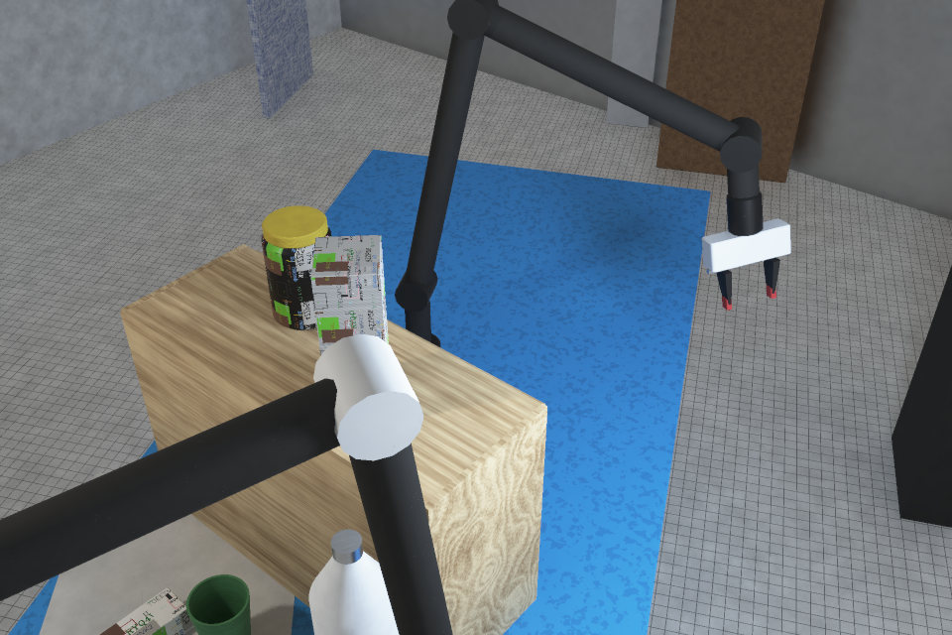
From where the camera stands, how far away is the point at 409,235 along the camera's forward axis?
77.33 inches

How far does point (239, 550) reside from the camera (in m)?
1.317

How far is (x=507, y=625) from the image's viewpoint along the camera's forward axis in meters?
1.217

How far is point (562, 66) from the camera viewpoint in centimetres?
128.2

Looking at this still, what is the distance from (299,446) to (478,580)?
0.496 metres

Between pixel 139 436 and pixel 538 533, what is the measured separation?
1698mm

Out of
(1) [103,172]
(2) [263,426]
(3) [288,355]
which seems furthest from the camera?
(1) [103,172]

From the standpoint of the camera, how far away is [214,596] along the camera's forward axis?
3.888 feet

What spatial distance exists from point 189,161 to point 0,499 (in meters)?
1.759

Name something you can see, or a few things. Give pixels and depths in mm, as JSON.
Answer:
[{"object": "jar", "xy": [292, 263], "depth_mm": 1104}]

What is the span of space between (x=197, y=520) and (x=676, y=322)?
87.4 centimetres

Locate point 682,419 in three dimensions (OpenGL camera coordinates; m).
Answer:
(0.556, -0.273, -2.627)

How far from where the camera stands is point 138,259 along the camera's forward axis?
3.252 meters

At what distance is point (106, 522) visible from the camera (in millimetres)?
624

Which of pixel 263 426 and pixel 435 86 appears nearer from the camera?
pixel 263 426

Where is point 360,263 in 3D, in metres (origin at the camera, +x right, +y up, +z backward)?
(-0.111, 0.052, -0.940)

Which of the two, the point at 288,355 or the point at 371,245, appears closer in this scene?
the point at 371,245

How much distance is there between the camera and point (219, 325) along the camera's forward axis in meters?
1.177
